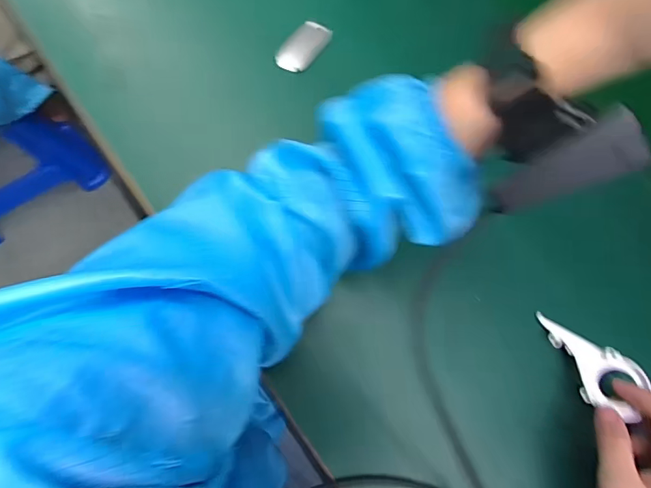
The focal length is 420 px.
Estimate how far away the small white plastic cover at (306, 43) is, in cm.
40.5
